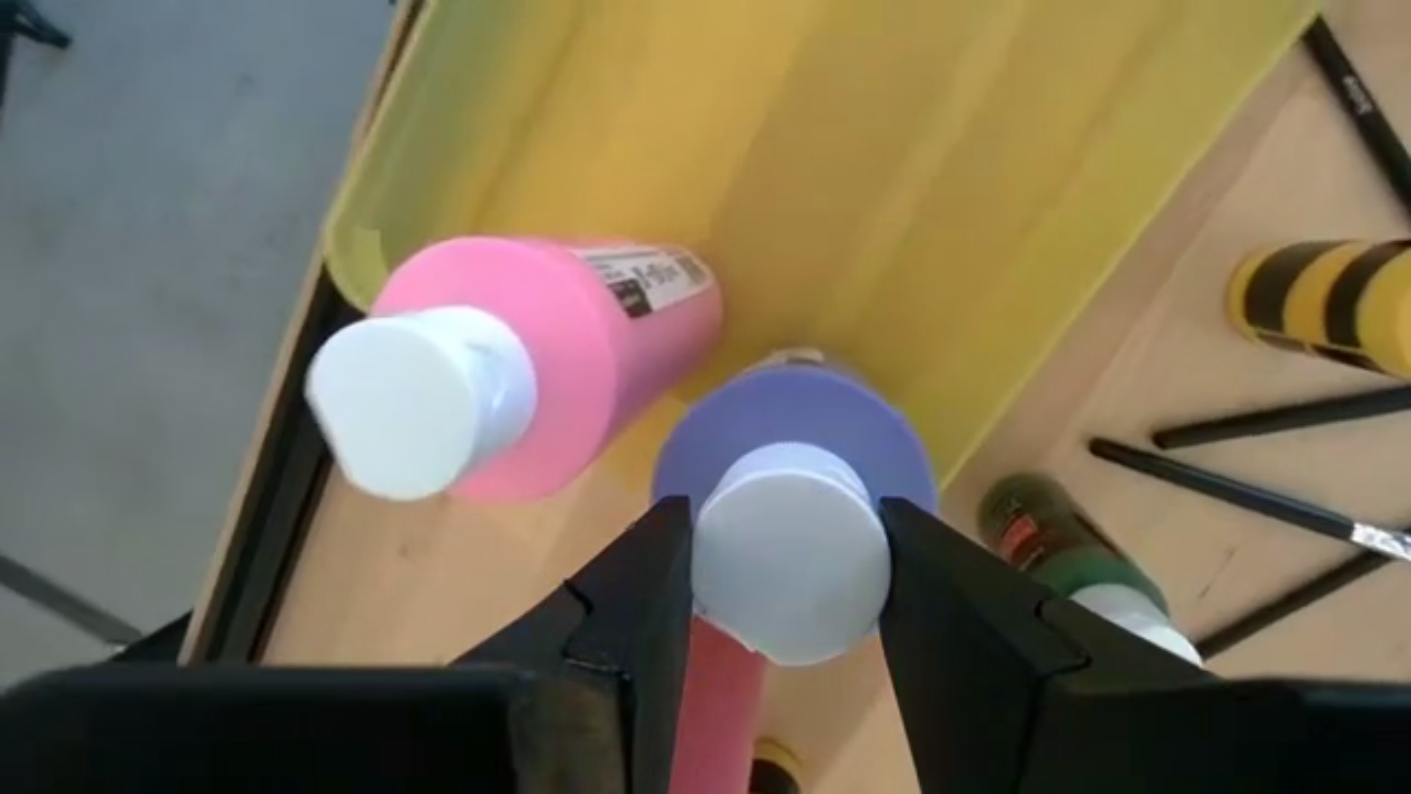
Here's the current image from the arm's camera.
Measure the width of the white cap seen at (419, 387) from the image. [millimetres] ~32 mm
What is the direct line distance between the pink bottle seen at (525, 338) and the white cap seen at (419, 387) (millimetres)? ~23 mm
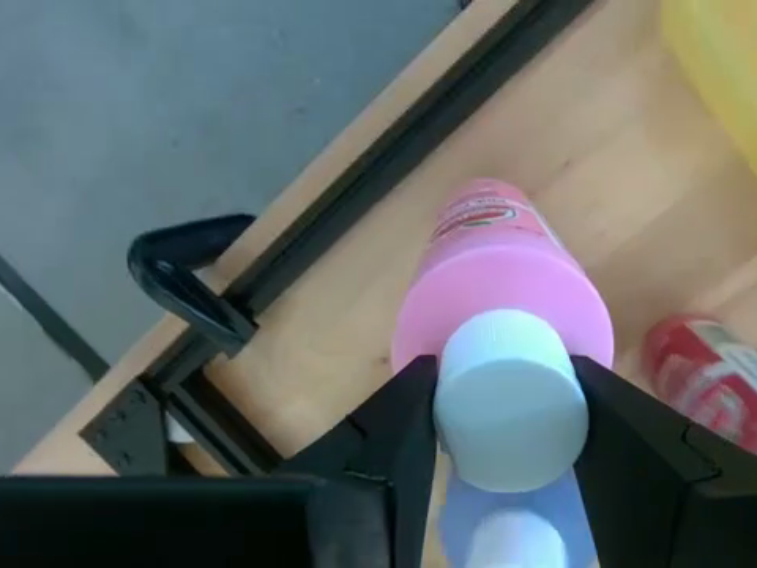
What is the direct line distance between the tall pink squeeze bottle seen at (715, 379) and the white cap seen at (511, 403) (millimetres)? ~142 mm
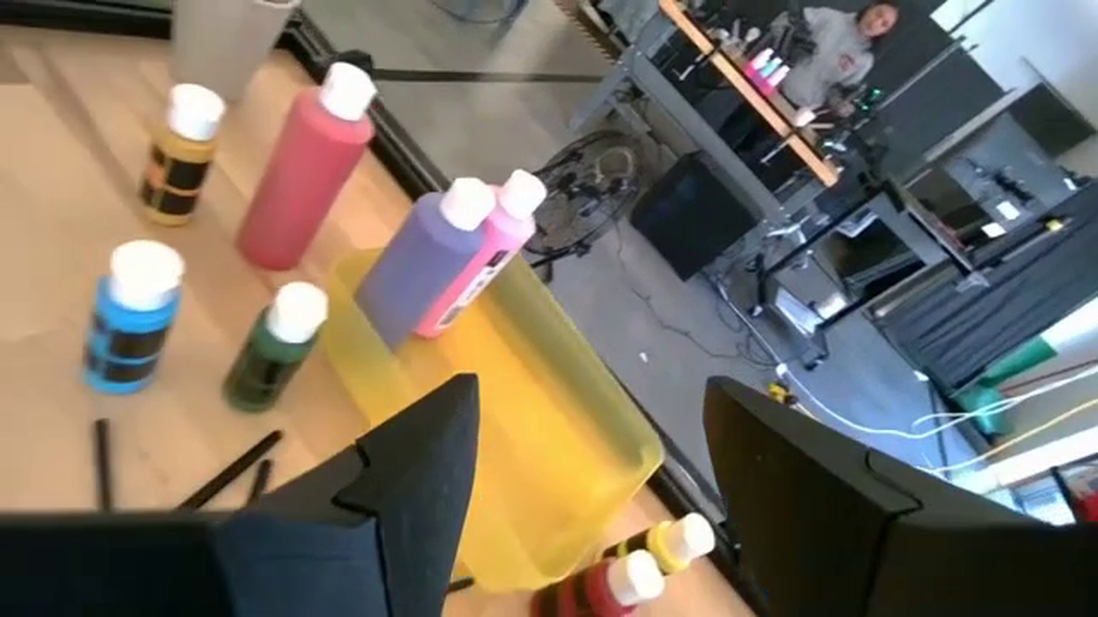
What is the direct line distance between the blue bottle seen at (139, 288) and the green bottle seen at (292, 319) (millimetres)? ~67 mm
